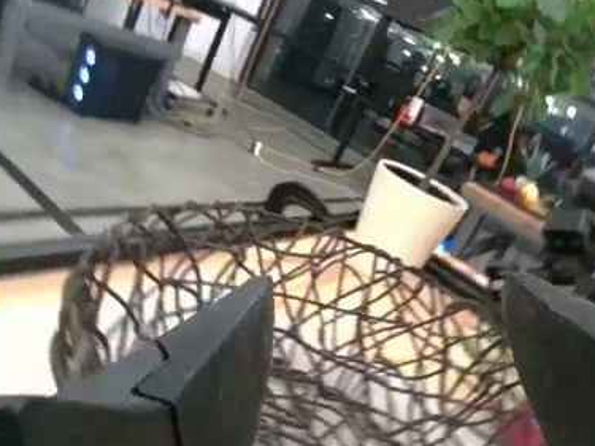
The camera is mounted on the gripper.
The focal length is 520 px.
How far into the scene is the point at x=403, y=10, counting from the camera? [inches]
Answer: 165.4 in.
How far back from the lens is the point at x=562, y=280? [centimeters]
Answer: 55.8 cm.
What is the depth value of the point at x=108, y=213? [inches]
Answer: 90.0 in.
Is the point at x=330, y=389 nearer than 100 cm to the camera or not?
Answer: Yes.
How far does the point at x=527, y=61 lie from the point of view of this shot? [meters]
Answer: 0.530 m.
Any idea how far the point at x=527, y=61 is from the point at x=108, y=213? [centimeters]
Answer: 205.4 cm.
